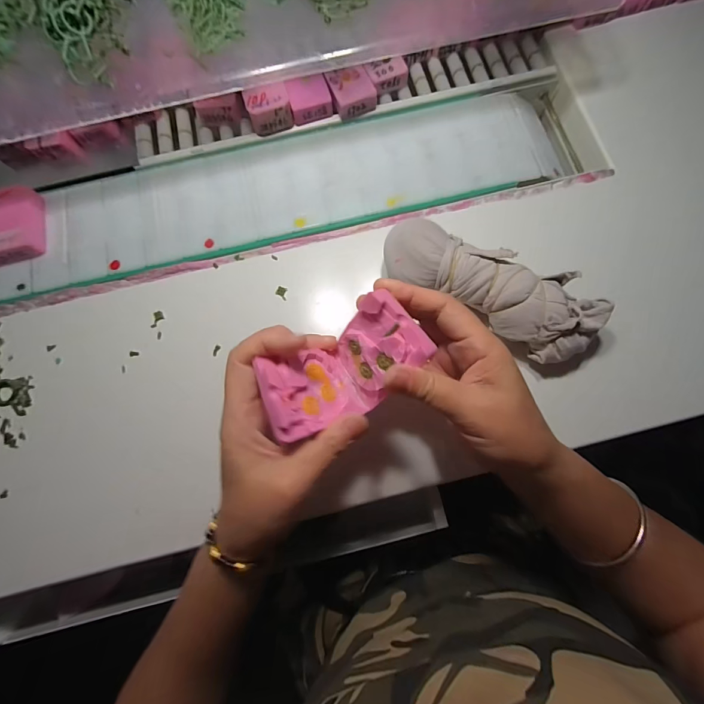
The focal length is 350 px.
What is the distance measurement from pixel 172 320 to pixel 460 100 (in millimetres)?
392

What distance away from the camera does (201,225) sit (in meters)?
0.356

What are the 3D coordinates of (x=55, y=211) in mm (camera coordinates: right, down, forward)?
(-311, -149, 368)

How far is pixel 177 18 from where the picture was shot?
0.922 feet

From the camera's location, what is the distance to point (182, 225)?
357 mm

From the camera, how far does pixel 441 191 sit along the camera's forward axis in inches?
13.92

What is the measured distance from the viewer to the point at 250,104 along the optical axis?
358mm

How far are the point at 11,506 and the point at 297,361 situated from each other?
1.048 ft

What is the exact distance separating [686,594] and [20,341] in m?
0.592

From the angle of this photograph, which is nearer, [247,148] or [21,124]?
[21,124]

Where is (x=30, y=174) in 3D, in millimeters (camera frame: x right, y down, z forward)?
(-368, -204, 400)

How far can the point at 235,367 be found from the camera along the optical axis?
0.208 m

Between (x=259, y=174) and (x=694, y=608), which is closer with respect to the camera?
(x=694, y=608)

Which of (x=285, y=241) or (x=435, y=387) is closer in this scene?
(x=435, y=387)

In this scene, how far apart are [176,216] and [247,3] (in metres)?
0.195

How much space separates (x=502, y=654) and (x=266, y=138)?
1.583 feet

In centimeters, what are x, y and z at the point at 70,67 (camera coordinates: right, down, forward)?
(-23.1, -23.5, 28.2)

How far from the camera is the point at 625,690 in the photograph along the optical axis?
0.552 feet

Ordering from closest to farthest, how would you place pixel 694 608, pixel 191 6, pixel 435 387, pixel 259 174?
pixel 435 387, pixel 694 608, pixel 191 6, pixel 259 174

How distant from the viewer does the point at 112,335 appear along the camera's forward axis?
1.127ft

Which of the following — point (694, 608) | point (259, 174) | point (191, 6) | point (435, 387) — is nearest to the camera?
point (435, 387)

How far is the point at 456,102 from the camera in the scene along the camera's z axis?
374 millimetres

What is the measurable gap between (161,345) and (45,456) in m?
0.141
